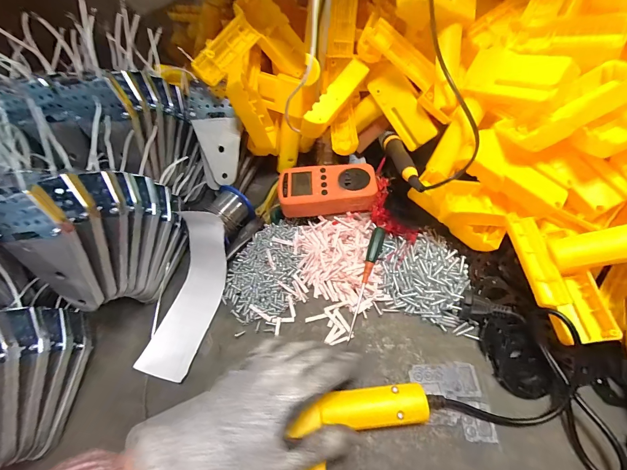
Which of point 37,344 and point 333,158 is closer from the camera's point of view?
point 37,344

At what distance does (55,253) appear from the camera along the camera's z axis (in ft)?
0.88

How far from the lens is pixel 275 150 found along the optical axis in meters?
0.46

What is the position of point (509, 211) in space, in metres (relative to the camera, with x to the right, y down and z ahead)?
(0.229, -0.027, 0.360)

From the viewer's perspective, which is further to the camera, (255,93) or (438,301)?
(255,93)

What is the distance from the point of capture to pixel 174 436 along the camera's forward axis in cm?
21.8

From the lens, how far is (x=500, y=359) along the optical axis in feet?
1.03

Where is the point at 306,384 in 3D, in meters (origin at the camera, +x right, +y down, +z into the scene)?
(-0.005, 0.117, 0.241)

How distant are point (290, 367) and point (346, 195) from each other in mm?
220

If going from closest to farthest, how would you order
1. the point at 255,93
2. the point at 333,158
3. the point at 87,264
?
the point at 87,264 → the point at 255,93 → the point at 333,158

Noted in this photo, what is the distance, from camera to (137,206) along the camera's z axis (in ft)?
1.09

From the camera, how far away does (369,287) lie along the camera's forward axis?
371 mm

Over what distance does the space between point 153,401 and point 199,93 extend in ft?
1.22

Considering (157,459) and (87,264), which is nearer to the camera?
(157,459)

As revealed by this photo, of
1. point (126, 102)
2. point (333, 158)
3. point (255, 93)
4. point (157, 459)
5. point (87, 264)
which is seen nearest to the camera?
point (157, 459)

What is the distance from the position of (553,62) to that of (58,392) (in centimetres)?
58.7

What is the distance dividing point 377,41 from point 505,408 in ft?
1.42

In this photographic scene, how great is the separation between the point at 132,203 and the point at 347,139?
27.2 centimetres

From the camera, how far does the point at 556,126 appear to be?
294mm

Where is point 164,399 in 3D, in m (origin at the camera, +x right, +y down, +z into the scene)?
(-0.160, 0.177, 0.329)

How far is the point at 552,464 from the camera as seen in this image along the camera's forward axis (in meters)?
0.27

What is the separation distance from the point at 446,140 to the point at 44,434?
0.54m

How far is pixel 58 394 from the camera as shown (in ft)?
1.03
